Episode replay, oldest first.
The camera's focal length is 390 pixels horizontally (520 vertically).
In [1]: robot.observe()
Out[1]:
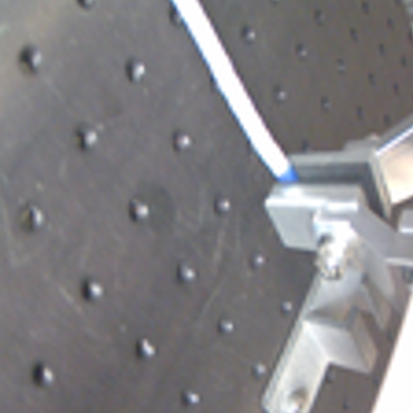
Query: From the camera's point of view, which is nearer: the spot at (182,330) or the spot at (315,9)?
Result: the spot at (182,330)
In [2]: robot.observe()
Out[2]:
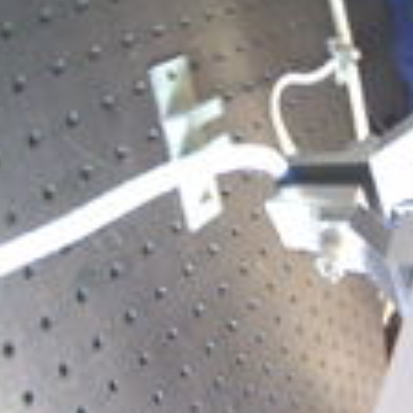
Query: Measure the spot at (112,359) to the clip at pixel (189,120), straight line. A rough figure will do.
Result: 123 mm
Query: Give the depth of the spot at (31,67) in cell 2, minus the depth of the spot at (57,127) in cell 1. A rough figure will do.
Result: 92 mm
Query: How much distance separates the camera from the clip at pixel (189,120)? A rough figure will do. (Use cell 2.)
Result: 239 mm
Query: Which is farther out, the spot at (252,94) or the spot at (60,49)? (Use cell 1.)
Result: the spot at (252,94)
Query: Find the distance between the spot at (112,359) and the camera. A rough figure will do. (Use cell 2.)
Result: 232 mm
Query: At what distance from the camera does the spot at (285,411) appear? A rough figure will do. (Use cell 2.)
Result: 340 mm
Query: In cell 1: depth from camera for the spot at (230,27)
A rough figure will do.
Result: 149 mm
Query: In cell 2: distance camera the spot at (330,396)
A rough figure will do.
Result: 389 mm
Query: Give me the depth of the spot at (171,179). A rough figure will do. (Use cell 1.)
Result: 132 mm
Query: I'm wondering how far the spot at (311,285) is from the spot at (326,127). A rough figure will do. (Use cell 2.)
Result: 122 mm
